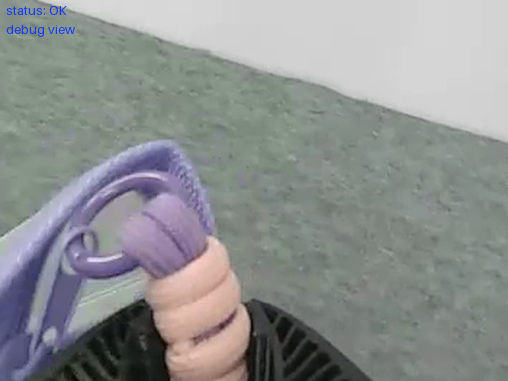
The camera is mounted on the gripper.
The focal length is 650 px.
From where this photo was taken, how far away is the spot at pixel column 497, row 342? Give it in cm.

40.3 centimeters

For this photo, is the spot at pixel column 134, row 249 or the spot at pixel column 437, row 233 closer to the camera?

The spot at pixel column 134, row 249

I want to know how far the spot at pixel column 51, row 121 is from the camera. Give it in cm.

42.7 centimeters

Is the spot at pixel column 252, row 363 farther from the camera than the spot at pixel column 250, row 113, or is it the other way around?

The spot at pixel column 250, row 113

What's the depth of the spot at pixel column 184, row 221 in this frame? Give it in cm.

10.1 centimeters

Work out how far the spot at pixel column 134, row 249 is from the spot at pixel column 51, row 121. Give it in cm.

35.1 centimeters

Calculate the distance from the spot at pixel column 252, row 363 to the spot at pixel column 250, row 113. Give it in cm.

40.2 centimeters

